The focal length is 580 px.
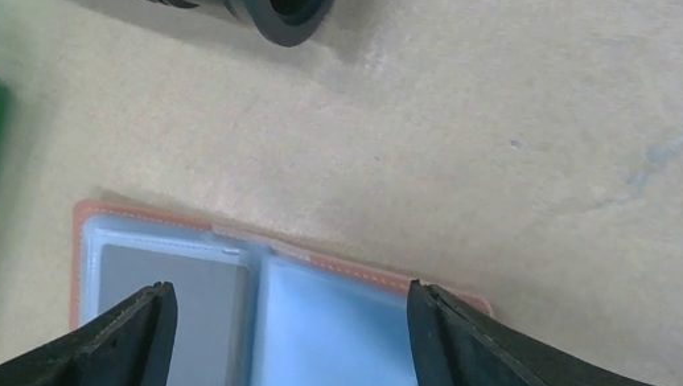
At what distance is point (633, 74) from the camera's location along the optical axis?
0.523ft

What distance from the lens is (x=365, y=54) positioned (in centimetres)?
18.2

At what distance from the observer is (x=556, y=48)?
16.4cm

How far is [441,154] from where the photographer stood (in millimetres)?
179

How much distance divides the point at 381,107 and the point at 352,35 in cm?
2.5

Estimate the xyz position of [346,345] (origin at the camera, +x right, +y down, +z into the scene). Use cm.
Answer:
(0.1, 4.7, 18.0)

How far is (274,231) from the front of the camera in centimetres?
20.1

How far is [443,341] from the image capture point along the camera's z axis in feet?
0.389

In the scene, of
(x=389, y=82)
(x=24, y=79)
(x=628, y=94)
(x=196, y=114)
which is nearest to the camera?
(x=628, y=94)

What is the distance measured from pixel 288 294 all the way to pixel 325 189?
3.6 centimetres

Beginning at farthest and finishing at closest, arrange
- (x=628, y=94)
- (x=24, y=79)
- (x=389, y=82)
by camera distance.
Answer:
(x=24, y=79)
(x=389, y=82)
(x=628, y=94)

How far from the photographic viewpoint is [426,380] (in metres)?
0.134

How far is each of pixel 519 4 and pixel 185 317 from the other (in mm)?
144

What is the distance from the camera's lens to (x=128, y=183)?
21.9cm

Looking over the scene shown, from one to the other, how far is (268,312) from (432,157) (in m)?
0.072

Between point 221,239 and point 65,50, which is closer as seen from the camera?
point 221,239

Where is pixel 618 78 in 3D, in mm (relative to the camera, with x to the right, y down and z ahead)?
(75, -31, 161)

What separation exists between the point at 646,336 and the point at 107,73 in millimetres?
202

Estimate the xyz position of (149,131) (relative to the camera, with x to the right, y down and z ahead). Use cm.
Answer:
(-7.3, -2.3, 21.2)

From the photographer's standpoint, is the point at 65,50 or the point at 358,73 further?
the point at 65,50

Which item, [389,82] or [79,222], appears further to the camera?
[79,222]

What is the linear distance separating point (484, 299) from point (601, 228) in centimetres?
4.0

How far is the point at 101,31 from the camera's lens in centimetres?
21.3
